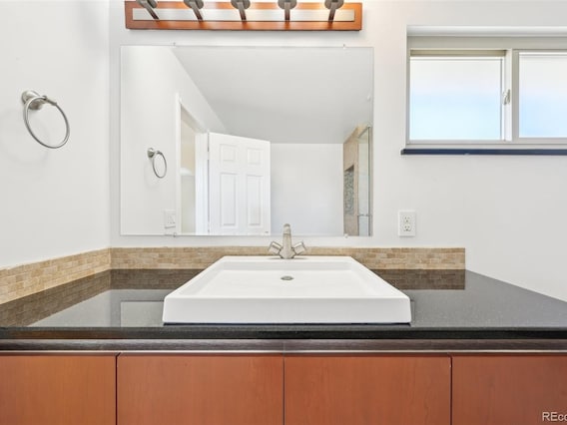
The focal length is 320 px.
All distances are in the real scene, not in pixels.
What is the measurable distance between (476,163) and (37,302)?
1579 mm

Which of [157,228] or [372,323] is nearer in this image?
[372,323]

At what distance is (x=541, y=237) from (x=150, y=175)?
5.39ft

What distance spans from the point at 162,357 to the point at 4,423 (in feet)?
1.13

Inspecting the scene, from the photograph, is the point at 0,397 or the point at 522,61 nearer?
the point at 0,397

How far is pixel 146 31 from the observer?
1341mm

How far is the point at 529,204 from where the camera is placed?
1305 millimetres

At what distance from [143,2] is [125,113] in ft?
1.39

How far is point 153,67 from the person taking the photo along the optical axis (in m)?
1.35

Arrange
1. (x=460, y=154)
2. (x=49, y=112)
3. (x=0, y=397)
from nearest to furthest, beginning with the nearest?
(x=0, y=397) < (x=49, y=112) < (x=460, y=154)

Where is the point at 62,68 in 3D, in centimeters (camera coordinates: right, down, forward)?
(-73, -47, 107)

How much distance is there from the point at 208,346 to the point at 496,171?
1.29 m

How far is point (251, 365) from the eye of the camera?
675 millimetres

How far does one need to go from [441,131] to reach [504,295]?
80cm

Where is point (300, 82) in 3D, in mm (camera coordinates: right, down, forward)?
(74, -544, 1341)

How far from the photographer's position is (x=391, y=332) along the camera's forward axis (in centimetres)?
66

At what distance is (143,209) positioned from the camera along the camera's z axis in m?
1.35

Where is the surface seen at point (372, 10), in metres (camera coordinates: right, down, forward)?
(0.36, -0.82, 1.30)

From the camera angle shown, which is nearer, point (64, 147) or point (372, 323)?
point (372, 323)

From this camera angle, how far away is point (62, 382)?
0.67m

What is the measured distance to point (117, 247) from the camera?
4.38ft

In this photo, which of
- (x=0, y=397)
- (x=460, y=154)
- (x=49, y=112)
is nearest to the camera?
(x=0, y=397)

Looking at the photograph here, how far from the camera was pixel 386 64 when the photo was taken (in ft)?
4.31
